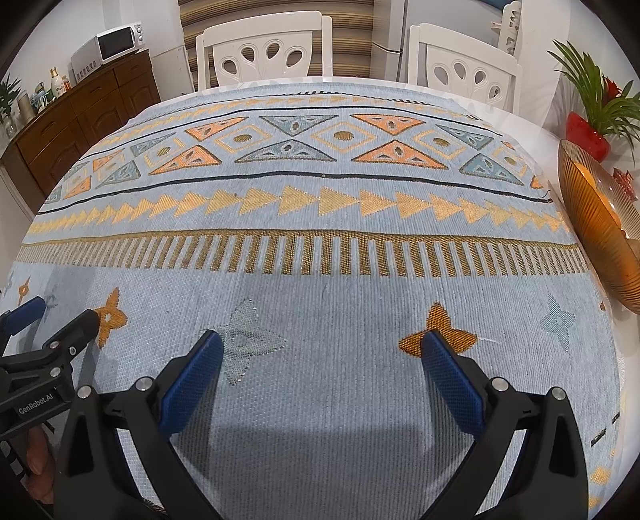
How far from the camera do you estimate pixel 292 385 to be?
100 mm

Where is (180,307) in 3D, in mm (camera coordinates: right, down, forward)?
(-77, 24, 119)

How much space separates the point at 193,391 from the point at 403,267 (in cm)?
11.9

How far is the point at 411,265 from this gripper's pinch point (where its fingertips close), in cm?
6.2

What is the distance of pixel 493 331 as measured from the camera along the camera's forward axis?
109 millimetres

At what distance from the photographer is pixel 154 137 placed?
244 mm

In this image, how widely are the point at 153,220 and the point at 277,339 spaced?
13.6cm

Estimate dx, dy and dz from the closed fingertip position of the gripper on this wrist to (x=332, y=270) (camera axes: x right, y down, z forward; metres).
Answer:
(0.005, -0.033, 0.004)

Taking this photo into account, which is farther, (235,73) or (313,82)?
(235,73)

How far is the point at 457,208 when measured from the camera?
0.529 feet

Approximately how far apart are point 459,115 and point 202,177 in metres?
0.333

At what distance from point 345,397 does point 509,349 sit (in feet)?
0.312

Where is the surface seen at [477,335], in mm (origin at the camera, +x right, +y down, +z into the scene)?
(84, 38, 109)

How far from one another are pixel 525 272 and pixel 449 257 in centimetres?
6.5

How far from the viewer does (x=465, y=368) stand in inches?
2.75

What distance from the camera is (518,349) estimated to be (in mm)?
101

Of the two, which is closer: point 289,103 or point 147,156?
point 147,156

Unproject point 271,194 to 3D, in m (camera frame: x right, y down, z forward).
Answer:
(-0.035, -0.049, 0.168)

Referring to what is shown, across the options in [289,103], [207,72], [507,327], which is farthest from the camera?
[207,72]

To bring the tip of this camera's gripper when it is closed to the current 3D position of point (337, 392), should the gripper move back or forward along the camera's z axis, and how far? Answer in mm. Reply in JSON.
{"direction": "back", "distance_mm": 31}

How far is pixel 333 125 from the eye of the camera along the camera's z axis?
22.4cm

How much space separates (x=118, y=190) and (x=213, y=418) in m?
0.241

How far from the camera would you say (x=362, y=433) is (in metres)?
0.087

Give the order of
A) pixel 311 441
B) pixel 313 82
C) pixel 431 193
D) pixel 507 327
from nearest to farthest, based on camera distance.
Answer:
1. pixel 311 441
2. pixel 507 327
3. pixel 431 193
4. pixel 313 82

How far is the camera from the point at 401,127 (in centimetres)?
21.9

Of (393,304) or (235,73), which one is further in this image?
(235,73)

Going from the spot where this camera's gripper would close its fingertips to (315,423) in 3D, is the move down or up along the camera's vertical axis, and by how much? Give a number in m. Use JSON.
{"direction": "down", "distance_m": 0.031}
